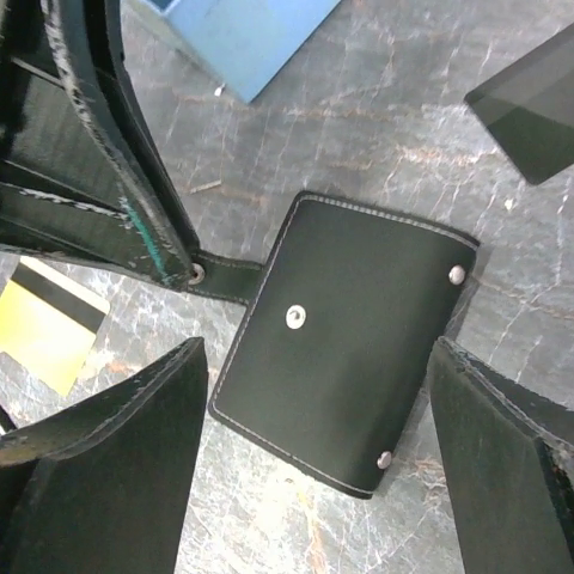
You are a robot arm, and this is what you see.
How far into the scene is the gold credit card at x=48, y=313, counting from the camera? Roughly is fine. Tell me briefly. Roughly 29 centimeters.
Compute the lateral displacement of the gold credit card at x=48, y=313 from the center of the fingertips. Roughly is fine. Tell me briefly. 15 centimeters left, approximately.
